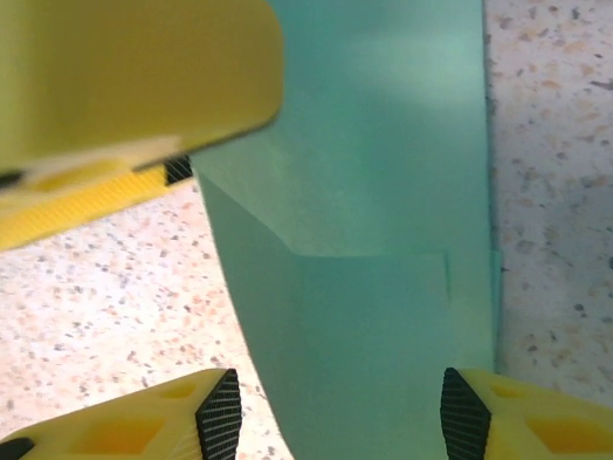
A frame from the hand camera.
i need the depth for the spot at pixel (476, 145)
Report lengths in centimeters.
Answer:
Around 10.7 centimeters
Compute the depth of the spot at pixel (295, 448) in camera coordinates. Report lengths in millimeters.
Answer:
Around 135 millimeters
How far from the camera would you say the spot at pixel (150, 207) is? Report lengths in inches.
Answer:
Around 6.7 inches
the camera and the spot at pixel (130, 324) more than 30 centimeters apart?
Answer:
No
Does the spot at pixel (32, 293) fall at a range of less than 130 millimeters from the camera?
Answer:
No
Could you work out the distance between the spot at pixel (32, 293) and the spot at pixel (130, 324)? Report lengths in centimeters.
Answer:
Around 6.9 centimeters
